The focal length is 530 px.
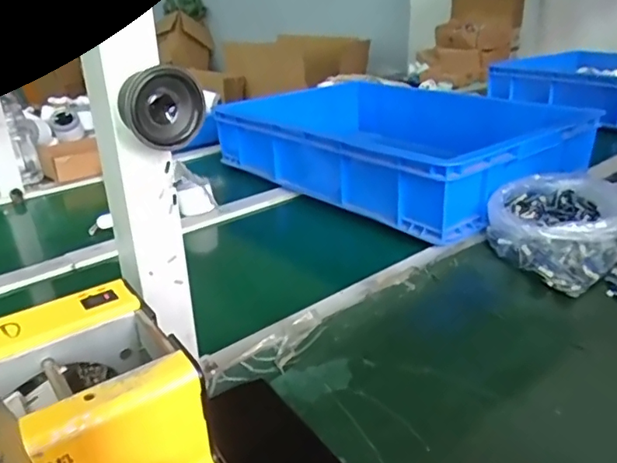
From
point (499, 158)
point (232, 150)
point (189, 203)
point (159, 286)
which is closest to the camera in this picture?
point (159, 286)

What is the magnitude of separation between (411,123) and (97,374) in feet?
3.268

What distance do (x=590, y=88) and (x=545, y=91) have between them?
5.07 inches

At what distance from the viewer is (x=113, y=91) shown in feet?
1.148

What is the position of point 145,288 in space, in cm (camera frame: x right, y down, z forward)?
(-12.5, 4.4, 40.7)

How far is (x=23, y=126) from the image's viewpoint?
1012mm

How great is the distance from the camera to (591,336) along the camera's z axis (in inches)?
21.49

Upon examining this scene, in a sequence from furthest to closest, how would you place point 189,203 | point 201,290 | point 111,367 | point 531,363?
1. point 201,290
2. point 189,203
3. point 531,363
4. point 111,367

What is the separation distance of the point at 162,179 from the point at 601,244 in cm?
52.5

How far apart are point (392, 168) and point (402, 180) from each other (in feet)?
0.070

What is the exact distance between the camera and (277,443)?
1.798ft

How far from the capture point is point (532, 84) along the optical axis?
1.352 m

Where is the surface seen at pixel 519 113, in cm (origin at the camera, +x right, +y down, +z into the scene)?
(39.7, -22.3, 99.6)

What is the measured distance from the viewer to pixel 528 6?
1976mm

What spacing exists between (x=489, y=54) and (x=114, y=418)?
193.0cm

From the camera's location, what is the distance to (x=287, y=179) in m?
0.941

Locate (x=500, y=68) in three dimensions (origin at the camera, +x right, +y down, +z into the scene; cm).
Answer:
(51.8, -44.1, 143.3)

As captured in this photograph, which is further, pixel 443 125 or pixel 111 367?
pixel 443 125

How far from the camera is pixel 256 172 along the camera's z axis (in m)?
1.007

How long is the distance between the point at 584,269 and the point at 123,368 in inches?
20.58

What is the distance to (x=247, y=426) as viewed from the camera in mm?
552

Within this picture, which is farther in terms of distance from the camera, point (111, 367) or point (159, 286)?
point (159, 286)

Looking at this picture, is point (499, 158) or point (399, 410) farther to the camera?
point (499, 158)
